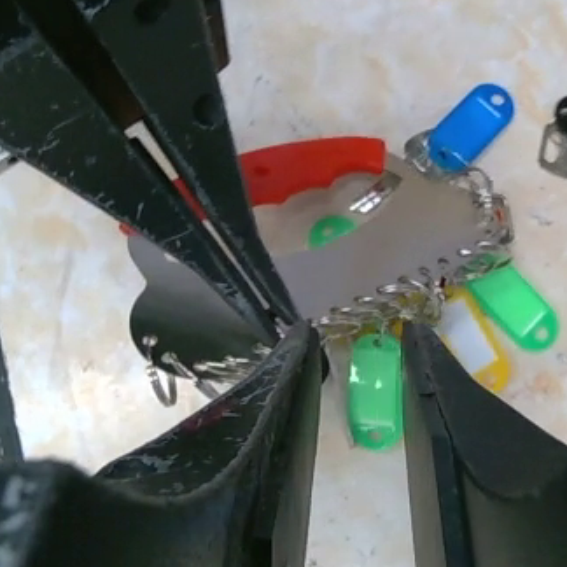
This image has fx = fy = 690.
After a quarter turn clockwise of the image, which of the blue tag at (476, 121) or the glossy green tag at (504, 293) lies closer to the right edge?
The blue tag

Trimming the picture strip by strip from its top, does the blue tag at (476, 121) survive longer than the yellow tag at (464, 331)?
No

